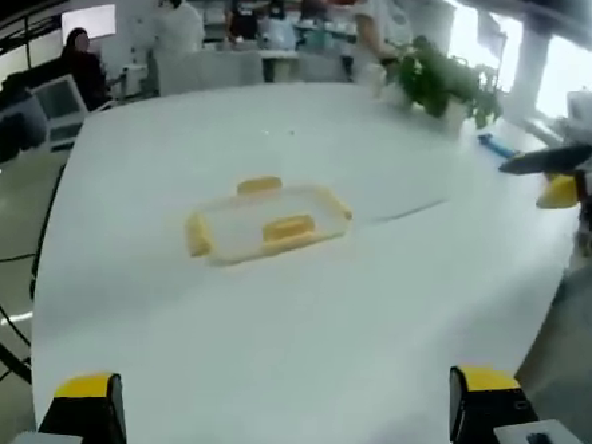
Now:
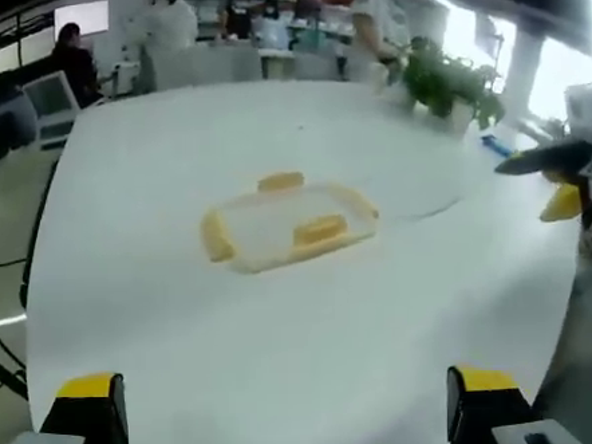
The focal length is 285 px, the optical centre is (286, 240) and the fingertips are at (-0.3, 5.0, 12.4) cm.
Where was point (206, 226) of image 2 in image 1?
[189, 226]
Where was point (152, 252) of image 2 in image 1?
[142, 248]
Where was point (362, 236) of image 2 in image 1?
[331, 235]
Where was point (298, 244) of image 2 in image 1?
[266, 240]
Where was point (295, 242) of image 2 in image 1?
[264, 238]
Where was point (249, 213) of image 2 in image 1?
[229, 215]
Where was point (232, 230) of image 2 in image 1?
[211, 230]
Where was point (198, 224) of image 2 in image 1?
[183, 224]
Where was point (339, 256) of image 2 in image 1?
[309, 253]
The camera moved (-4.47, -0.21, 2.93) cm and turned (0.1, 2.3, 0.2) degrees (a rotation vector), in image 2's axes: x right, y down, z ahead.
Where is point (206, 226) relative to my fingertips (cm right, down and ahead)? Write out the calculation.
Match in image 1: (189, 226)
Lens distortion: too large to triangulate
Depth by eye ≈ 31.3 cm
Right of the camera ≈ -9.0 cm
Down from the camera ≈ -1.7 cm
Offset = (right, down, depth) - fingertips = (-9.0, -1.7, 31.3) - (-0.3, 5.0, 12.4) = (-8.7, -6.7, 18.9) cm
If I closed now, would that point be between the fingertips? no
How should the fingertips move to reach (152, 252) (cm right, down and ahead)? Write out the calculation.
Match in image 1: (142, 248)
Lens distortion: too large to triangulate
Depth by eye ≈ 27.4 cm
Right of the camera ≈ -14.1 cm
Down from the camera ≈ 1.3 cm
Offset = (right, down, depth) - fingertips = (-14.1, 1.3, 27.4) - (-0.3, 5.0, 12.4) = (-13.8, -3.7, 15.0) cm
If I closed now, would that point be between the fingertips? no
